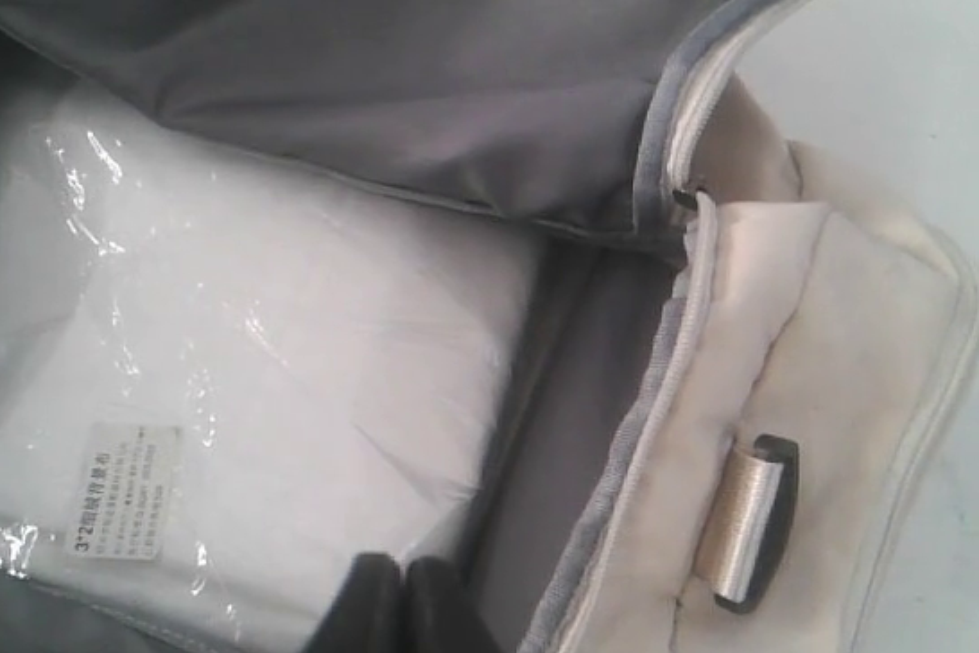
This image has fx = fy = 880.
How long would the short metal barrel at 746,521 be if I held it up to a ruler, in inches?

1.9 in

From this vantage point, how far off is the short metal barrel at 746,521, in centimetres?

23.2 cm

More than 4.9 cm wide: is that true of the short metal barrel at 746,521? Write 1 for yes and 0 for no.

0

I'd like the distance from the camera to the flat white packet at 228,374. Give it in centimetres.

32.4 cm

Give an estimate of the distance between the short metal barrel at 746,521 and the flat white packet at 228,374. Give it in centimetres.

18.3 cm

